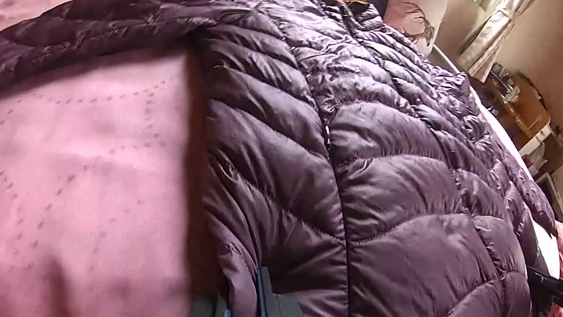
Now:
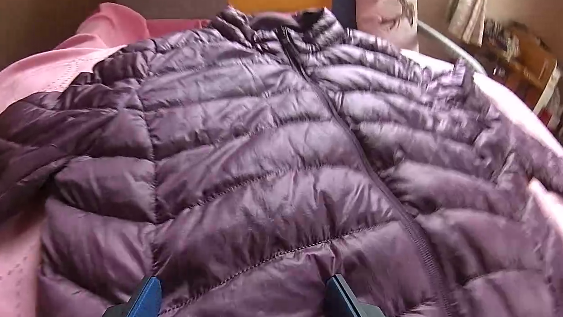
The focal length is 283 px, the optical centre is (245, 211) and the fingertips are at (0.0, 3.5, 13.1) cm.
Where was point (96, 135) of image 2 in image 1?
[237, 17]
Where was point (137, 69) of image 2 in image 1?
out of view
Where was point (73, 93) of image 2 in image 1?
out of view
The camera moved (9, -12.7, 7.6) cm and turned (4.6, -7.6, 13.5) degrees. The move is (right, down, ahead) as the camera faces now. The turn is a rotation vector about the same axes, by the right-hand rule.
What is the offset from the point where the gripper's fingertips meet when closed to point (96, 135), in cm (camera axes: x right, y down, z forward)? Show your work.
In image 1: (237, 17)
Lens distortion: significant, but it mostly cancels in the depth
Corrected for the turn = (237, 17) rotated by (-4.6, 7.6, -13.5) degrees = (234, 52)
Disparity in x = 234 - 96 = 138 px
Pixels from centre = 234 - 245 = -11 px
Depth = (focal length * move right - pixels from centre * move ahead) / disparity = (283 * 9 - (-11) * 7.6) / 138 = (2547 - (-83.6)) / 138 = 2630.6 / 138 = 19.1 cm
Right of the camera ≈ -11.5 cm
Down from the camera ≈ -5.9 cm
From the fingertips = (right, down, depth) - fingertips = (-11.5, -5.9, 19.1) - (0.0, 3.5, 13.1) = (-11.5, -9.4, 6.0) cm
If I closed now, would that point be between the fingertips? no
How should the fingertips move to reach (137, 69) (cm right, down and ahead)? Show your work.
In image 1: out of view, so can't triangulate
Estimated depth ≈ 24.8 cm
Right of the camera ≈ -11.1 cm
Down from the camera ≈ -14.5 cm
From the fingertips = (right, down, depth) - fingertips = (-11.1, -14.5, 24.8) - (0.0, 3.5, 13.1) = (-11.1, -18.0, 11.7) cm
If I closed now, would that point be between the fingertips? no
